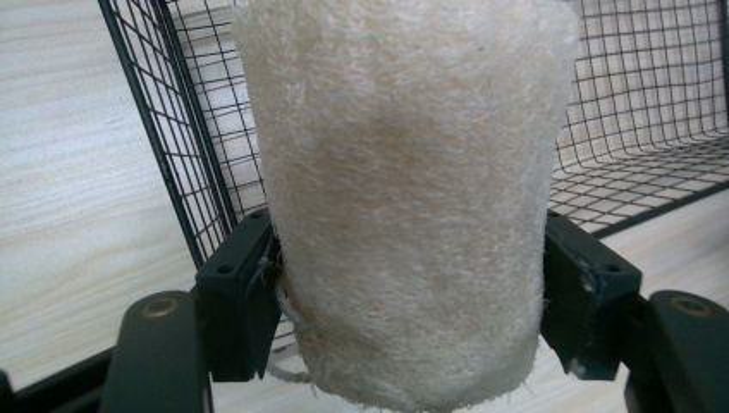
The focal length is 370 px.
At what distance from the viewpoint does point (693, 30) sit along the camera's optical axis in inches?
10.27

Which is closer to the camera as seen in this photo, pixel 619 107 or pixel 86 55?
pixel 86 55

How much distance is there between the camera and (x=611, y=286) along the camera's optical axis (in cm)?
6.4

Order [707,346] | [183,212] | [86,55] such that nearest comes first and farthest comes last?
[707,346]
[183,212]
[86,55]

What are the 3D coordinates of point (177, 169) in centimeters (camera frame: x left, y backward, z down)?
(9.2, -18.3, -1.8)

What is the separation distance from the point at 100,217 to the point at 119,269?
0.03 m

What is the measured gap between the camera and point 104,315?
7.09 inches

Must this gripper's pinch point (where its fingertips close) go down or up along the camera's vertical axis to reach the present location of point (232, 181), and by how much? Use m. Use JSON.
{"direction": "up", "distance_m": 0.020}

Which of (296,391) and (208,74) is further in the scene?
(296,391)

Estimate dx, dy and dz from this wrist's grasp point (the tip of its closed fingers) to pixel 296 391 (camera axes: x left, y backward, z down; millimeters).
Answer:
(48, -96, 97)

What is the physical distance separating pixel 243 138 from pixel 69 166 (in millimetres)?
78

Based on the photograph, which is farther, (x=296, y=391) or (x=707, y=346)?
(x=296, y=391)

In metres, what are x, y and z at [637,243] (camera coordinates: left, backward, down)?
(-0.196, -0.266, 0.026)

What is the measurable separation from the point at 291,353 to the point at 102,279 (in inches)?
3.97

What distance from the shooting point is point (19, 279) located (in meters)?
0.17

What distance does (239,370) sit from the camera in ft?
0.23

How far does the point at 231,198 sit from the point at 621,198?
25.6cm

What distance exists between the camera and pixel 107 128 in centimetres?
17.3

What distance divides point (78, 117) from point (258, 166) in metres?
0.08

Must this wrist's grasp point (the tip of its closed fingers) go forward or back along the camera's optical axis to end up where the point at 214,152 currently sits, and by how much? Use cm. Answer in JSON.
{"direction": "forward", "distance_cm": 7.0}

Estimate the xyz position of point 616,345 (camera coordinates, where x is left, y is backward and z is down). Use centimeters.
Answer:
(-4.7, -6.9, 2.6)

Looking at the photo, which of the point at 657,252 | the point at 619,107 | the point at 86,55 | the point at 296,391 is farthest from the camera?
the point at 657,252

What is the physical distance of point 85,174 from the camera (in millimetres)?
172

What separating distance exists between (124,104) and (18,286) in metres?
0.10

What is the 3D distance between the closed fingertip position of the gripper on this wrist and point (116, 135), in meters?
0.15

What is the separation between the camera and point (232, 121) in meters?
0.19

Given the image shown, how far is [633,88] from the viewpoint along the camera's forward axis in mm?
253
